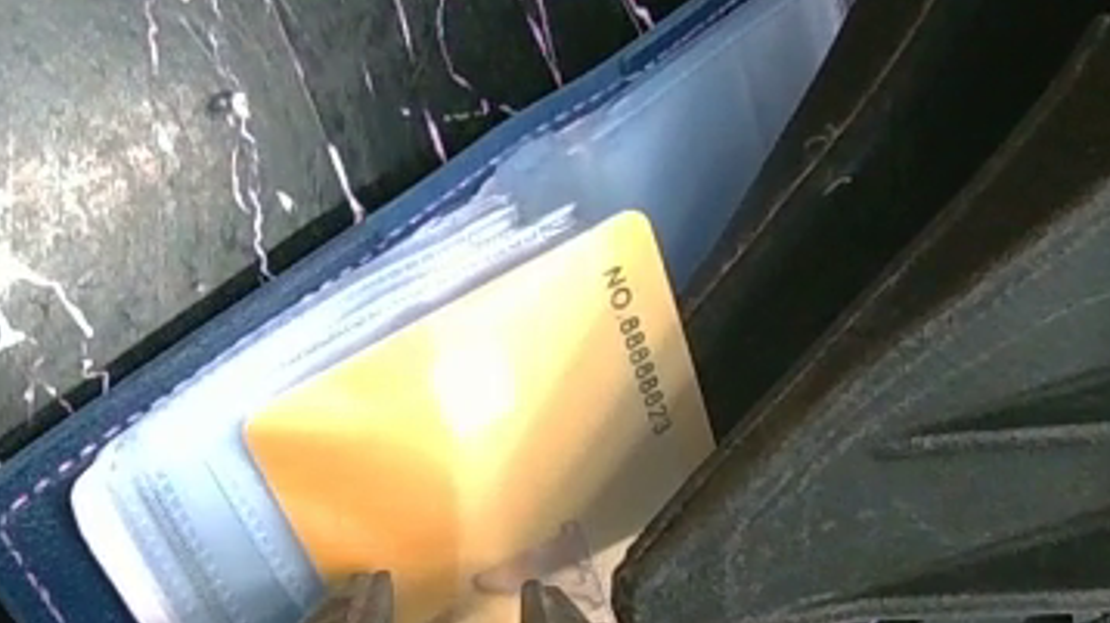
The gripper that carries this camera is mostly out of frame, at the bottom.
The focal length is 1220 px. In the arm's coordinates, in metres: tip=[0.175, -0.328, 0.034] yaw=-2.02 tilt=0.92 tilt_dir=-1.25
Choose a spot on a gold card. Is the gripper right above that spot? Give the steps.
Gold card: at (494, 447)
Where the gripper would land: (416, 592)
Offset right in the image ≈ 0.007 m
Offset up in the image ≈ 0.019 m
Image right, in the arm's axes = (cos(yaw), sin(yaw)) = (cos(-2.02), sin(-2.02)) = (-0.434, -0.901)
Image up, in the arm's axes = (-sin(yaw), cos(yaw)) = (0.901, -0.434)
Move = offset right · image right + offset up · image up = 0.007 · (-0.434, -0.901) + 0.019 · (0.901, -0.434) = (0.014, -0.015) m
New position = tip + move = (0.175, -0.328) + (0.014, -0.015) = (0.189, -0.343) m
Distance to move = √(0.014² + (-0.015)²) = 0.021 m
Lined up (within 0.02 m)? 0.021 ≥ 0.02, so no
